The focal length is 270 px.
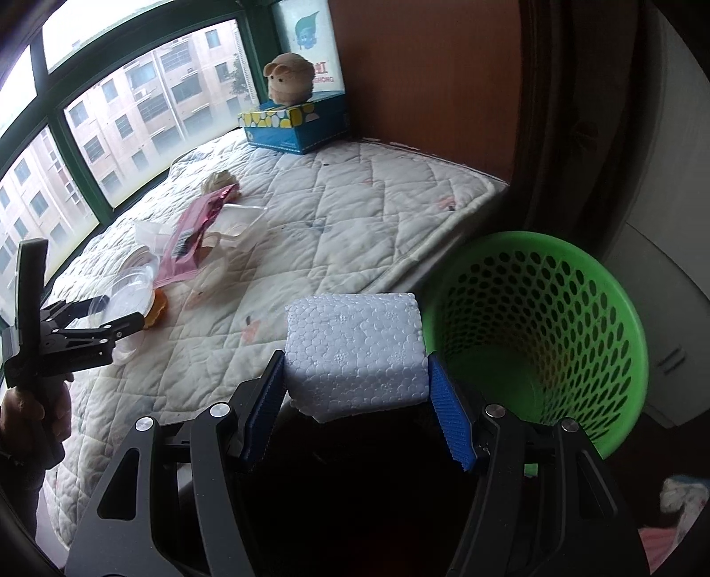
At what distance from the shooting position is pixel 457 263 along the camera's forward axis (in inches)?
10.68

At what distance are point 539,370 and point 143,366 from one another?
1.831 feet

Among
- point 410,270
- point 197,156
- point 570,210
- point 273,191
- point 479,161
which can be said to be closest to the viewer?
point 410,270

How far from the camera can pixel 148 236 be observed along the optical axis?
25.7 centimetres

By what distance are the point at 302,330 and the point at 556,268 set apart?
327 mm

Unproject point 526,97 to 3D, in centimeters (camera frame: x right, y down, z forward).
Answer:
(18.7, -21.0, 20.4)

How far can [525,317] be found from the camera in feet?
1.185

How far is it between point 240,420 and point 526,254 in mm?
340

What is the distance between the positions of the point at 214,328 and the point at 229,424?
18.2 cm

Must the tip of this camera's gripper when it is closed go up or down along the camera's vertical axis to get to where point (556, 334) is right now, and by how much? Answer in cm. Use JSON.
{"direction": "down", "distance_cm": 3.5}

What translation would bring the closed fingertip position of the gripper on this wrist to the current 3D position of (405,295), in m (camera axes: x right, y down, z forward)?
(0.022, -0.032, 0.003)

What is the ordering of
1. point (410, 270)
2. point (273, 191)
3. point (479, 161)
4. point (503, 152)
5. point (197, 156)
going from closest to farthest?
point (410, 270) < point (503, 152) < point (479, 161) < point (273, 191) < point (197, 156)

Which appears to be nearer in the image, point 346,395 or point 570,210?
point 346,395

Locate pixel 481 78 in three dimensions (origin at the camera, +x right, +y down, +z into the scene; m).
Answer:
(0.143, -0.240, 0.223)

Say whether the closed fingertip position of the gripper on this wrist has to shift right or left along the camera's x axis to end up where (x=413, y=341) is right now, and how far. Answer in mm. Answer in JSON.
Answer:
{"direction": "right", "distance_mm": 23}

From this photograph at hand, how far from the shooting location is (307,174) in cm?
37.8

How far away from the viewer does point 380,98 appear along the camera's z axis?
35.3 cm

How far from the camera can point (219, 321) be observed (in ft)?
0.751

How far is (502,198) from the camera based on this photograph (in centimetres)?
29.1

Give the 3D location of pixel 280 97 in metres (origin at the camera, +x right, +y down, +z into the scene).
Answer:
(-0.130, -0.321, 0.370)

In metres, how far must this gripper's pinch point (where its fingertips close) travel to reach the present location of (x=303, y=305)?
0.039

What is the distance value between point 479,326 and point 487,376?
0.099 m

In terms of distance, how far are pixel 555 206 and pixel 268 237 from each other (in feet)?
2.137

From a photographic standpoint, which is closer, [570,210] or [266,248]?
[266,248]

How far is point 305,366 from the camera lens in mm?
113

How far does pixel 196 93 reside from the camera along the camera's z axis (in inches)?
21.41

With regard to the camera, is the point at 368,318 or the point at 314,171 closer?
the point at 368,318
